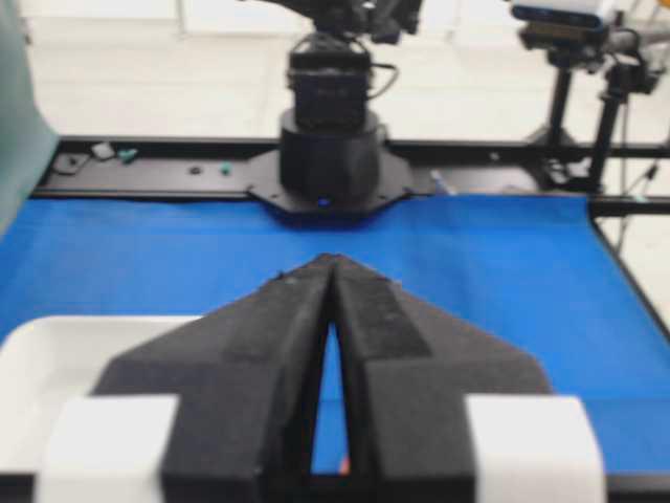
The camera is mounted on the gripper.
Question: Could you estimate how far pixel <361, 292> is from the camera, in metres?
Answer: 0.127 m.

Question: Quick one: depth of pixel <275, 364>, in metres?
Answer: 0.090 m.

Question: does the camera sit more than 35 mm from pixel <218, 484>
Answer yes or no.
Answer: Yes.

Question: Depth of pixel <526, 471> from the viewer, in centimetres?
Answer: 7.2 cm.

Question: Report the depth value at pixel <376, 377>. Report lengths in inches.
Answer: 3.4 in.

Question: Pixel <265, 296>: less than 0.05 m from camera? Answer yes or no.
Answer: No.

